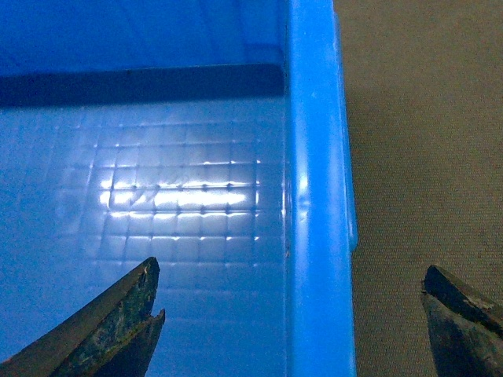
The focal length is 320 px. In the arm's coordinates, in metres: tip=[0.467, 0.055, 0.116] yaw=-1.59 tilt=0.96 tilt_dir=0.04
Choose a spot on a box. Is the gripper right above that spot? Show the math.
Box: pixel (174, 131)
Where the gripper would land: (285, 266)
Error right in the image ≈ -0.099 m
Error up in the image ≈ 0.149 m
Image right, in the arm's axes = (cos(yaw), sin(yaw)) = (cos(-1.59), sin(-1.59)) = (-0.019, -1.000)
Image up, in the arm's axes = (-sin(yaw), cos(yaw)) = (1.000, -0.019)
Move = error right × image right + error up × image up = -0.099 × (-0.019, -1.000) + 0.149 × (1.000, -0.019) = (0.151, 0.096) m
Goal = tip + move = (0.467, 0.055) + (0.151, 0.096) = (0.618, 0.151) m
Length of the move = √(0.151² + 0.096²) = 0.179 m
Lined up (within 0.02 m)? 0.179 ≥ 0.02, so no
